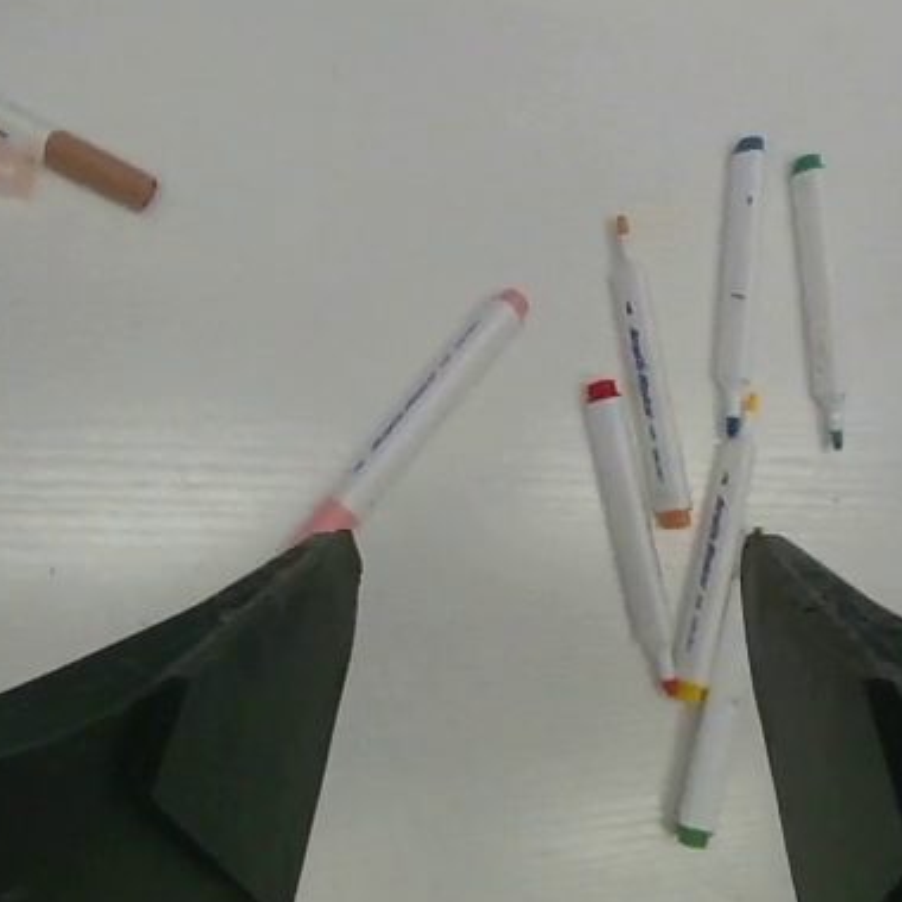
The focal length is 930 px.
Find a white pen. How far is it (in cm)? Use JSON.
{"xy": [808, 202], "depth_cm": 35.0}
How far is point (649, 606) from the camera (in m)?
0.320
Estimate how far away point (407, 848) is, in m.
0.297
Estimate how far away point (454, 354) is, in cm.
31.1
